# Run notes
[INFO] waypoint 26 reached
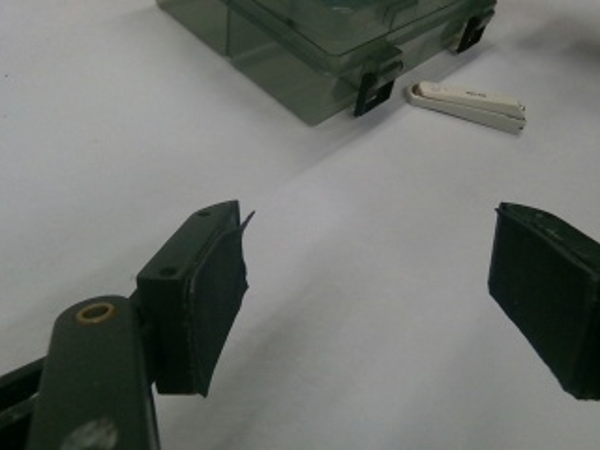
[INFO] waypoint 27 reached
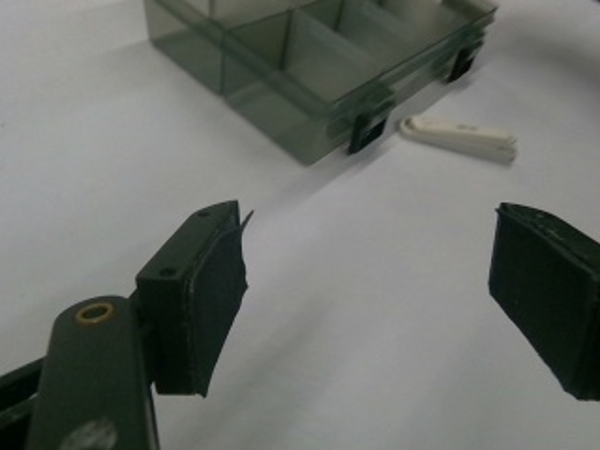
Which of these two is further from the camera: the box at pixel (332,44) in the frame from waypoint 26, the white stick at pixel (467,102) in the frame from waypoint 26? the white stick
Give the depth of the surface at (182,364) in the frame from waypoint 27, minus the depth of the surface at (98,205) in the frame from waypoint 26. -8.5cm
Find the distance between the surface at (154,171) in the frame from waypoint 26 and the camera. 17.2cm
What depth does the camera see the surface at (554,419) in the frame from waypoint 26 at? 14.3cm
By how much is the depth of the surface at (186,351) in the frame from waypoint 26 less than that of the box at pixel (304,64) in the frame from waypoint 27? 15.7cm
